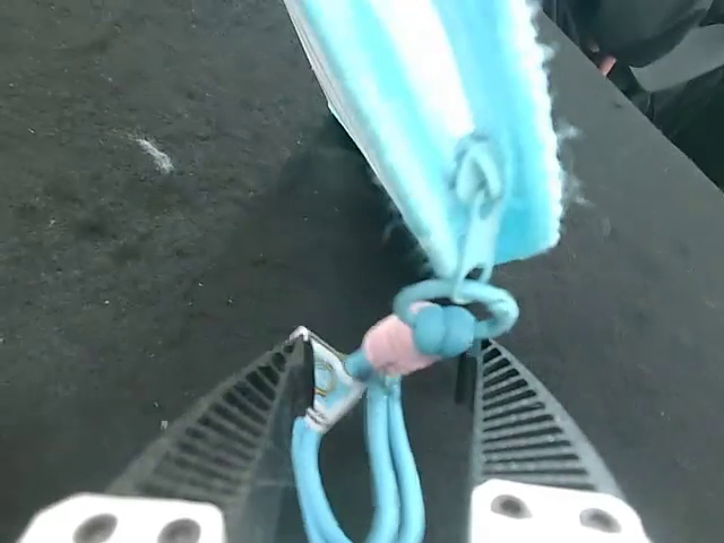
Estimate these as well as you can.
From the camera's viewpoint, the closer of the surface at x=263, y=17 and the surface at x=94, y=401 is the surface at x=94, y=401.
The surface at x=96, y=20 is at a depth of 25.4 cm.
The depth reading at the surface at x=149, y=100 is 24.5 cm.
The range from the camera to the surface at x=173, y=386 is 19.5 cm.
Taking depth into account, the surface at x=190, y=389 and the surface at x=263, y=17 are 21.2 cm apart.
